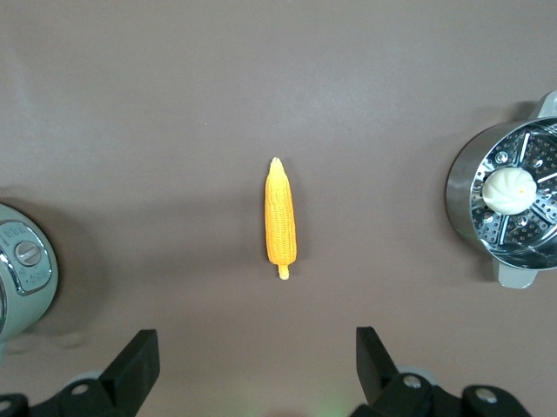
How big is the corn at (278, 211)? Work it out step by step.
Real size ~ 20.9 cm
Edges: (275, 157), (283, 278)
Size in pixels = sqrt((283 - 275)**2 + (278 - 157)**2) = 121 px
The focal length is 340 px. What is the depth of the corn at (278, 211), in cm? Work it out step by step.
Depth = focal length * real size / size in pixels = 340 * 20.9 / 121 = 58.7 cm
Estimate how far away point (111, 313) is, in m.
0.626
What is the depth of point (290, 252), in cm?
55.7
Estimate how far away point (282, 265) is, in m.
0.570
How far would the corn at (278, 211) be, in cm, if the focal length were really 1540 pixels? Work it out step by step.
Depth = focal length * real size / size in pixels = 1540 * 20.9 / 121 = 266.0 cm
